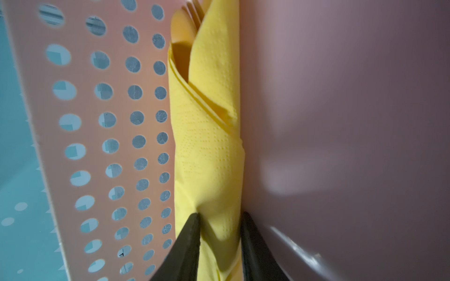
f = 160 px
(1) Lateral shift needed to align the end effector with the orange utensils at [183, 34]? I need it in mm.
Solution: Approximately 20 mm to the left.
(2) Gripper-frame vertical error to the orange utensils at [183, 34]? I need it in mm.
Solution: It's 95 mm up in the gripper's frame.
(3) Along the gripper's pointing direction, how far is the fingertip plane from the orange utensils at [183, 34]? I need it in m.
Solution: Still 0.04 m.
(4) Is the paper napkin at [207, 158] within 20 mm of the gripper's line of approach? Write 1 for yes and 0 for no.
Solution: 0
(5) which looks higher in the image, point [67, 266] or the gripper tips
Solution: The gripper tips are higher in the image.
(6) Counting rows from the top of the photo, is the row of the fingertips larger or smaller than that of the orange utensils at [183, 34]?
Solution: The row number is larger for the fingertips.
